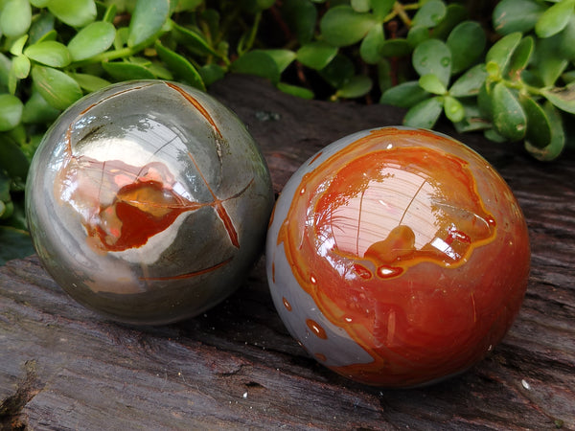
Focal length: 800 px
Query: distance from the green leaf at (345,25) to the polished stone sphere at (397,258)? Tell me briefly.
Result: Straight line: 4.3 inches.
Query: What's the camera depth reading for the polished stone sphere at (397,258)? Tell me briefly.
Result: Maybe 7.2 inches.
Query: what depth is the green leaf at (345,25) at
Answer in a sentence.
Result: The camera is 10.5 inches from the green leaf at (345,25).
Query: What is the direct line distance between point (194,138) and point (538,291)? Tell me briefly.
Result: 4.2 inches or so.
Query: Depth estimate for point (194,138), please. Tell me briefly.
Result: 7.9 inches or so.
